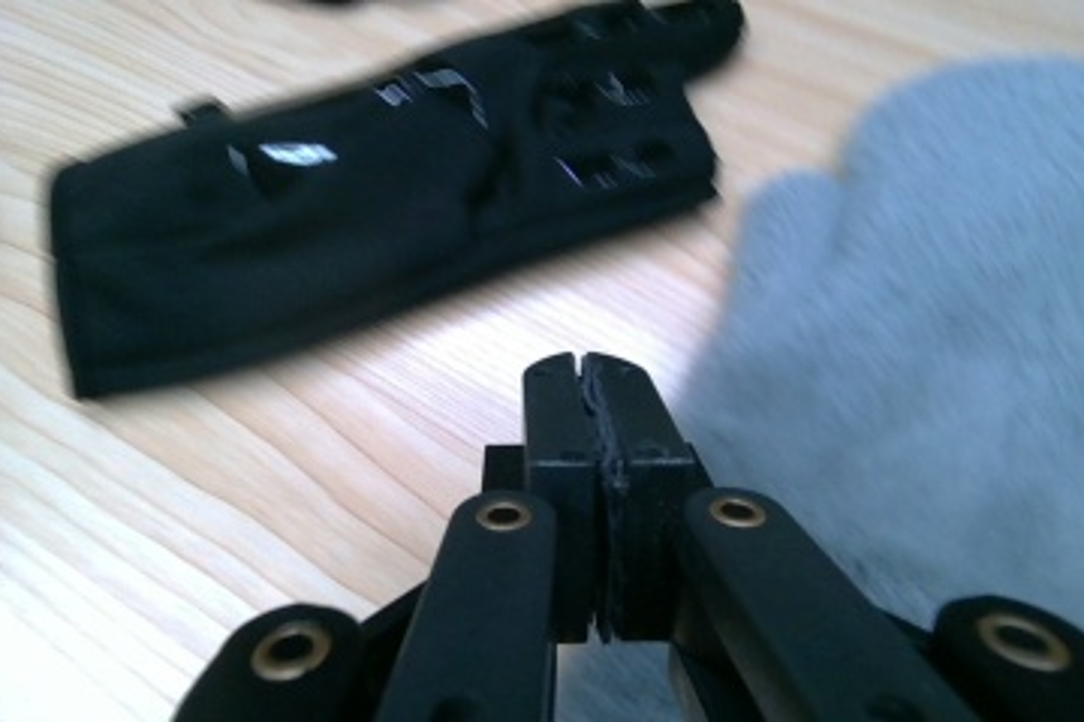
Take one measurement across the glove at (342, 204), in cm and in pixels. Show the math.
Actual size: about 17.8 cm
Edge pixels: (57, 283), (690, 110)
Size in the image = sqrt((690 - 57)^2 + (283 - 110)^2) = 656 px
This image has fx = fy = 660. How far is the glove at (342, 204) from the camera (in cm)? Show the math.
Depth = focal length * actual size / size in the image = 660 * 17.8 / 656 = 17.9 cm
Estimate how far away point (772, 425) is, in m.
0.150
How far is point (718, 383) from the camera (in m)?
0.157
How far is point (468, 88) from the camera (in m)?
0.193
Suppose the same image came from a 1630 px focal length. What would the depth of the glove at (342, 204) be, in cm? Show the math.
Depth = focal length * actual size / size in the image = 1630 * 17.8 / 656 = 44.2 cm
